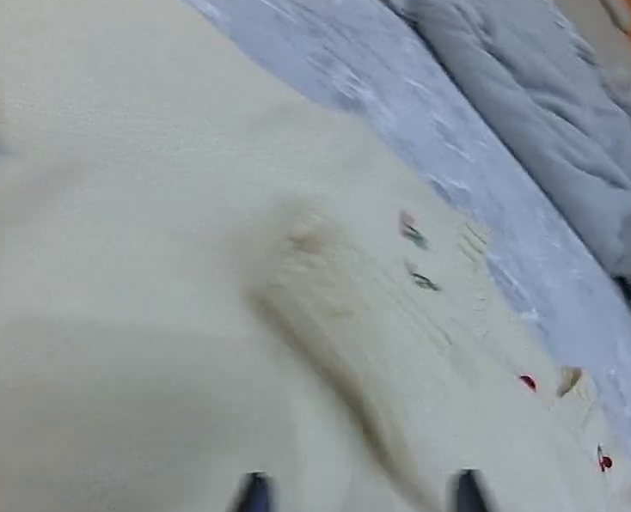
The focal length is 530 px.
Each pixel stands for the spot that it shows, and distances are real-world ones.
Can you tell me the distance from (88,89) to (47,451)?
151 mm

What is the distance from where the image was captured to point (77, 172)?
0.576ft

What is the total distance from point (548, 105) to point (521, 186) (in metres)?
0.28

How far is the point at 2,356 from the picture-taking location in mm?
122

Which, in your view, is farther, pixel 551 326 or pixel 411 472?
pixel 551 326

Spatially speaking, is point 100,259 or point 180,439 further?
point 100,259

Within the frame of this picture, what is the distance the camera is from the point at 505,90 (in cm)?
75.9

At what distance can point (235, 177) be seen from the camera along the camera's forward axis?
0.785ft

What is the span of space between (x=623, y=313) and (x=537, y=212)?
0.28 meters

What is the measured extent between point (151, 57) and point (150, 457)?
0.20 metres

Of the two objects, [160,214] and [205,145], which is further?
[205,145]

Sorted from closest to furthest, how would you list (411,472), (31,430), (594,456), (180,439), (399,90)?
1. (31,430)
2. (180,439)
3. (411,472)
4. (594,456)
5. (399,90)

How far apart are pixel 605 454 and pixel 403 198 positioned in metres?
0.26

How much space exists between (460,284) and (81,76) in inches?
9.70

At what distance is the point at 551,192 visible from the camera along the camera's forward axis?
0.79m

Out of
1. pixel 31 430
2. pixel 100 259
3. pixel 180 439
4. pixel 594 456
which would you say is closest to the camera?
pixel 31 430

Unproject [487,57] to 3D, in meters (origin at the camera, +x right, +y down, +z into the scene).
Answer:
(0.256, -0.318, 0.757)

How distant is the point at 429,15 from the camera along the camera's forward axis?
75.4cm

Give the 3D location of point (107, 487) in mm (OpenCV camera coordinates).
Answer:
(-54, 56, 118)

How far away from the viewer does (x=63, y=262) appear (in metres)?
0.15

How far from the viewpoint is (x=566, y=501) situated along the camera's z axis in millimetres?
263

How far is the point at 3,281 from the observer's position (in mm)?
133

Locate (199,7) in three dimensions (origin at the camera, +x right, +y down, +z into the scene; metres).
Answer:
(-0.079, -0.170, 0.325)
